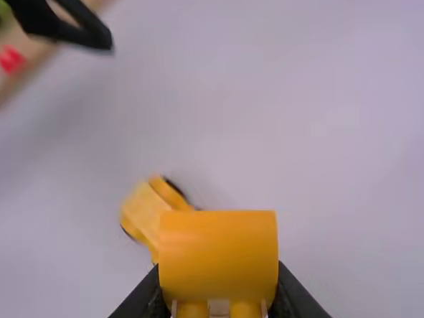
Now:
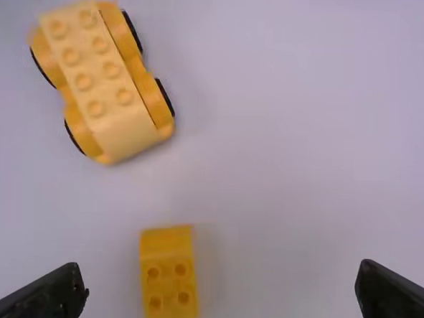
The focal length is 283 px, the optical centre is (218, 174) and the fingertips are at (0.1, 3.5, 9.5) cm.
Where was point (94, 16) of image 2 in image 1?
[149, 192]
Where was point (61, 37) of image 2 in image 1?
[135, 212]
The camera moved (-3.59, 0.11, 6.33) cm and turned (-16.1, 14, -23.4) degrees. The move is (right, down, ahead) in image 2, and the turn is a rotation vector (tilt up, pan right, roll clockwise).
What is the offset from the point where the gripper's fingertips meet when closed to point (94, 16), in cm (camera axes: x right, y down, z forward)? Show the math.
In image 1: (149, 192)
Lens distortion: too large to triangulate
Depth ≈ 15.3 cm
Right of the camera ≈ -6.8 cm
Down from the camera ≈ -8.7 cm
Offset = (right, down, depth) − fingertips = (-6.8, -8.7, 15.3) − (0.1, 3.5, 9.5) = (-6.9, -12.2, 5.8) cm
If I closed now, would that point be between the fingertips? no
